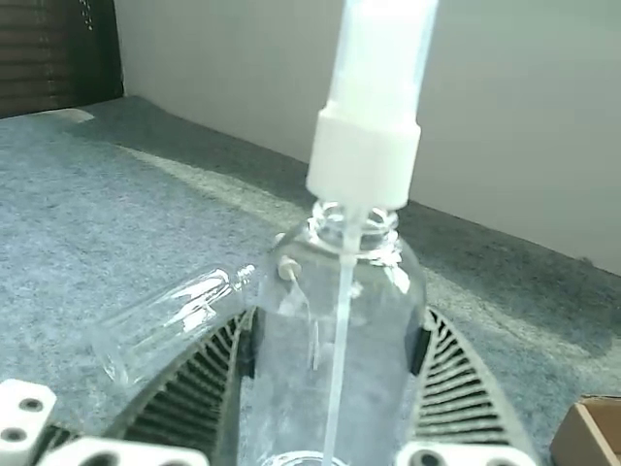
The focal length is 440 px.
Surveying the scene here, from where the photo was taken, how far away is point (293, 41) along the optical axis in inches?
20.26

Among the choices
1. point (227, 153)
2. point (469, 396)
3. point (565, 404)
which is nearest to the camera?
point (469, 396)

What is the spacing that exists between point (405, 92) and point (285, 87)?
48.9cm

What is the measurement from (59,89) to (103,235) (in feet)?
1.313

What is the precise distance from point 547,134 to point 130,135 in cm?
49.4

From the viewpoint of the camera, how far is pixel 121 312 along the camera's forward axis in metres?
0.304

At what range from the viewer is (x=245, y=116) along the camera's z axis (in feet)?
1.963

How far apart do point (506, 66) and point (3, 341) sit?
0.448m

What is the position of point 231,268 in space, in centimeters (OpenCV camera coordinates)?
(-7.4, 2.9, 35.9)

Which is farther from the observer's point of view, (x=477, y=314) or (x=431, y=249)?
(x=431, y=249)

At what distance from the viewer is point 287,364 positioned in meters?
0.108

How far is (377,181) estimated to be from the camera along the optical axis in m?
0.089

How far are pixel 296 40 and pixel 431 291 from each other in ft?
1.095

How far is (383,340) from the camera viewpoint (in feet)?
0.338

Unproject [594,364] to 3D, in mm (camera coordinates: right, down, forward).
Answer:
(192, 92, 309)

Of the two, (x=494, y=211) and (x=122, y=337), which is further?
(x=494, y=211)

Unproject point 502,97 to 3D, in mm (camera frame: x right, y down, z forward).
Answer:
(170, -128, 414)

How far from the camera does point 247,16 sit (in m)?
0.537

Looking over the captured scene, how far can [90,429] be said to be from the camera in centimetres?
22.9

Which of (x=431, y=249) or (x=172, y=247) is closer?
(x=172, y=247)

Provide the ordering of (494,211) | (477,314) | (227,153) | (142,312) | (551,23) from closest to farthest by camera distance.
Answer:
(142,312) → (477,314) → (551,23) → (494,211) → (227,153)

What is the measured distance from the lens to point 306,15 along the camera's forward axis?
493 millimetres

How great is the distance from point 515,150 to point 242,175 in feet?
0.970
